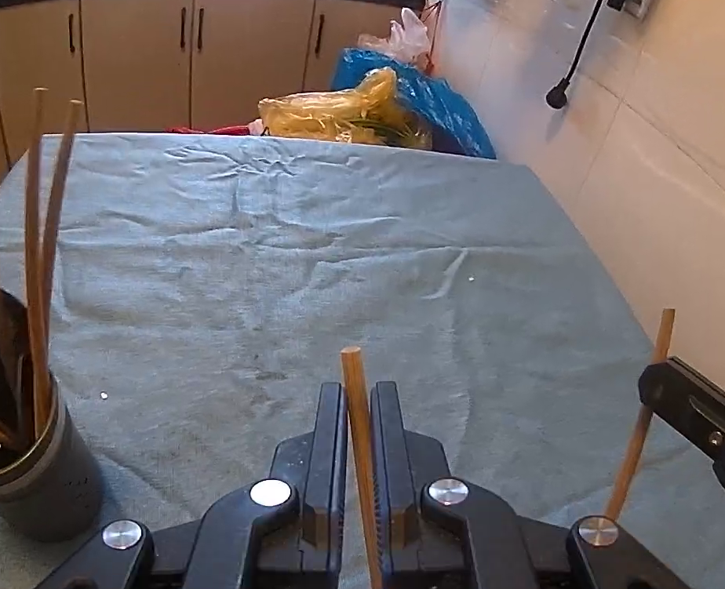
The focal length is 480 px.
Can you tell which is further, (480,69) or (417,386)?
(480,69)

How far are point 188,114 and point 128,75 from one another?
248mm

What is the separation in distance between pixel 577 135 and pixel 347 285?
1.709 feet

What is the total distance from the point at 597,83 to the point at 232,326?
2.109 ft

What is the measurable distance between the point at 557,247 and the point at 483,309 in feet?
0.558

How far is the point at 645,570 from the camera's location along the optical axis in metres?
0.056

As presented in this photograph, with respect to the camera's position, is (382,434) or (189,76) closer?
(382,434)

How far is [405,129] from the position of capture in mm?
968

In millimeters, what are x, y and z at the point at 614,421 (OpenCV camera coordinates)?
(217, 112, 366)

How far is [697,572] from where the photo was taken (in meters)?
0.262

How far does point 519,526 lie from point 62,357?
34.6cm

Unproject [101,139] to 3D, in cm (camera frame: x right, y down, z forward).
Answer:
(-33.1, -19.3, 52.4)

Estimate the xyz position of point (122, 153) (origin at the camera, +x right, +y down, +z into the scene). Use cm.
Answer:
(-28.8, -16.6, 50.7)

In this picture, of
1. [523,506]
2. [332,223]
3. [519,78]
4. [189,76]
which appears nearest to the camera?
[523,506]

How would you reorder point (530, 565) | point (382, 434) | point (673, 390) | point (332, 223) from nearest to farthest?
point (530, 565) → point (382, 434) → point (673, 390) → point (332, 223)

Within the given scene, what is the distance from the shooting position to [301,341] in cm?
37.1

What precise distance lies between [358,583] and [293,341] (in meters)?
0.188

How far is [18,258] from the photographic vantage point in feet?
1.191

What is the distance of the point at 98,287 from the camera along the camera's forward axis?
363 mm

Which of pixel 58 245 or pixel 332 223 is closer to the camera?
pixel 58 245

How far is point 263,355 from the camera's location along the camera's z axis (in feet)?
1.162

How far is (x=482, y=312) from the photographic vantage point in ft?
1.423

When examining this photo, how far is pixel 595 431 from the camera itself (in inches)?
14.05
